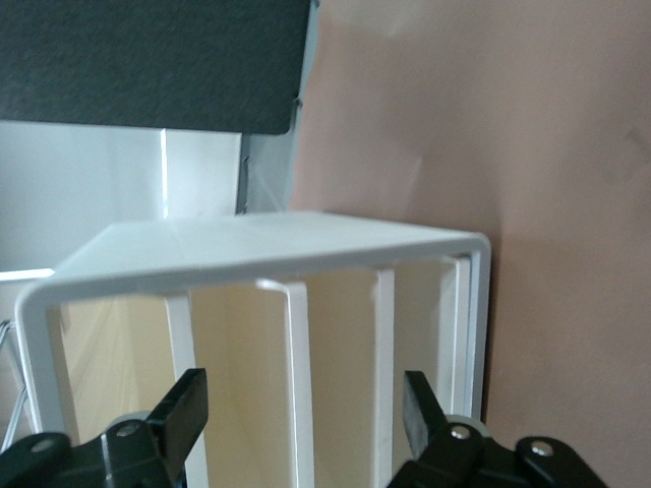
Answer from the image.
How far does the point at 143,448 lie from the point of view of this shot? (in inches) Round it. Depth: 4 inches.
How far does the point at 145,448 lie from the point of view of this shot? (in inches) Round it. Depth: 4 inches.
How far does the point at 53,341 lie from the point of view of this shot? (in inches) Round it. Depth: 8 inches.
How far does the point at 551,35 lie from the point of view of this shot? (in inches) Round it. Depth: 10 inches.
